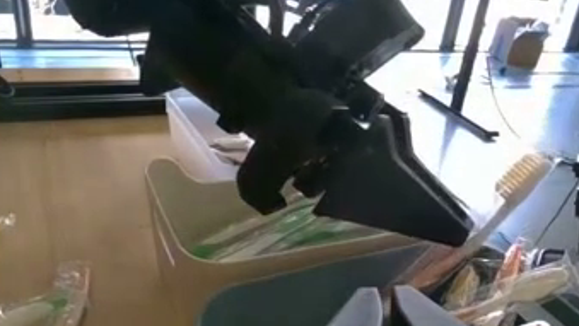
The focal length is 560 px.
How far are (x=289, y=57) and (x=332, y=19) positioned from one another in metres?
0.03

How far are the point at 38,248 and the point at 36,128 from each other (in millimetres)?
225

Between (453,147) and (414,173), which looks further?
(453,147)

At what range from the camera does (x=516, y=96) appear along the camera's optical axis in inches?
147.00

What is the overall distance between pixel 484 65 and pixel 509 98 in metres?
0.52

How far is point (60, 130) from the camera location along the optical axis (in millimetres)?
621

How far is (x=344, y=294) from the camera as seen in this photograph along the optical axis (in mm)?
324

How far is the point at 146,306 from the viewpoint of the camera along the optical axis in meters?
0.39

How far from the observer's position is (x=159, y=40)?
31.3 cm

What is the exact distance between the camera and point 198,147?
0.48m

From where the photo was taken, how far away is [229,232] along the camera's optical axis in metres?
0.42

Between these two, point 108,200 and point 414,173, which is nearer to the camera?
point 414,173

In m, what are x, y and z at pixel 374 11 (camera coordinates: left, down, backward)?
(-0.045, -0.078, -0.289)

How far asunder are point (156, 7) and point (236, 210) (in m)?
0.17

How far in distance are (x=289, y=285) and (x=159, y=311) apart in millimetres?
123

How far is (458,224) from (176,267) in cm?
16.3

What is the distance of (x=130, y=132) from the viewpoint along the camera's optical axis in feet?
2.08

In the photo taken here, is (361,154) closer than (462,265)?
Yes

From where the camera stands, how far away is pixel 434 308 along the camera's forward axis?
90mm

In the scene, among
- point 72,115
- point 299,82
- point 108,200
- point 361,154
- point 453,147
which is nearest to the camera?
point 361,154

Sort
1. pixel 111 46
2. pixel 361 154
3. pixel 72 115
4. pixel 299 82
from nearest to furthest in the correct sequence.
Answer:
pixel 361 154, pixel 299 82, pixel 72 115, pixel 111 46

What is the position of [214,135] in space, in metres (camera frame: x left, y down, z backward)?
(0.076, -0.027, -0.591)

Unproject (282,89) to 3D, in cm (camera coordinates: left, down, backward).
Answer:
(0.3, -3.7, -29.3)
